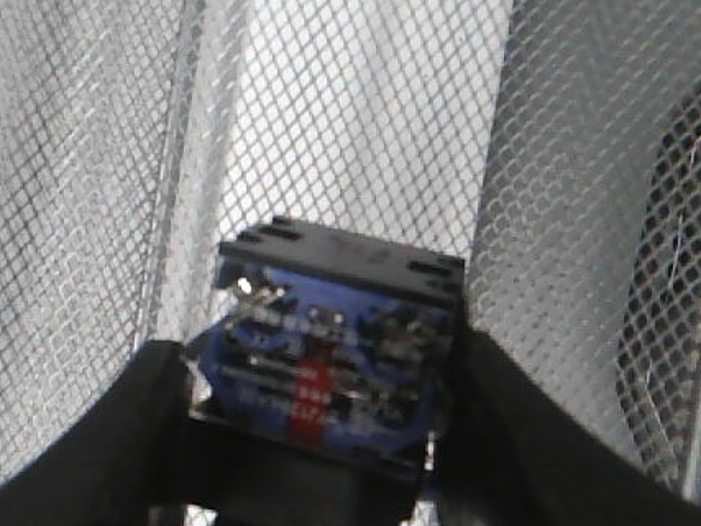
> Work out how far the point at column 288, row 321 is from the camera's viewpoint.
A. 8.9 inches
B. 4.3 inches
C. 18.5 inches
B.
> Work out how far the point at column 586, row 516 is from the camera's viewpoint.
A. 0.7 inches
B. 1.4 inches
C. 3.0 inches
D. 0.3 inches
C.
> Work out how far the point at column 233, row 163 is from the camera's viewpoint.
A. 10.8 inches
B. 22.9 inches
A.
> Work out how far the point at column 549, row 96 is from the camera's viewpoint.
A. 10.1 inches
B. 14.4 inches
A.
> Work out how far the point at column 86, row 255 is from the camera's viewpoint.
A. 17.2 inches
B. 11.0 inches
B.
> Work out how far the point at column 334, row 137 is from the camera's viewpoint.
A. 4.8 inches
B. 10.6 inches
B.
